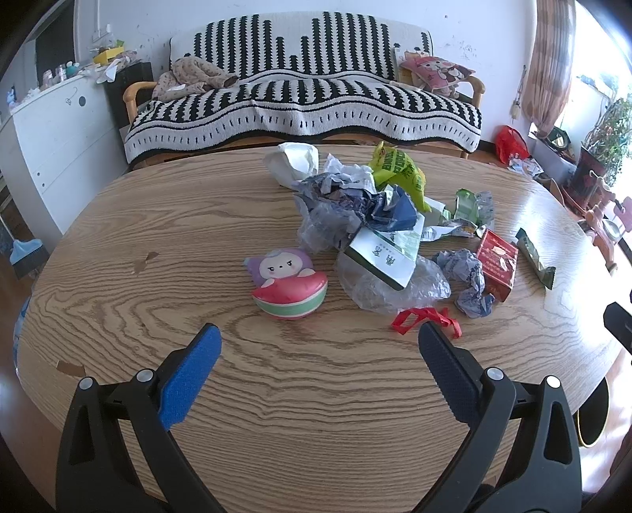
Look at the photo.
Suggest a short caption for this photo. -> Crumpled wrappers piled on a wooden table
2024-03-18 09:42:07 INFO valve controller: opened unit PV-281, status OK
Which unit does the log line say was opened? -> PV-281
Guess how far the red ribbon at pixel (429, 313) is from the lens. Use cm. Leave out the unit. -> 17.9
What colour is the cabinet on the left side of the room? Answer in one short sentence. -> The cabinet is white.
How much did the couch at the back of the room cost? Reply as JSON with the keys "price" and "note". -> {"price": null, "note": "The photo can't show what the couch cost."}
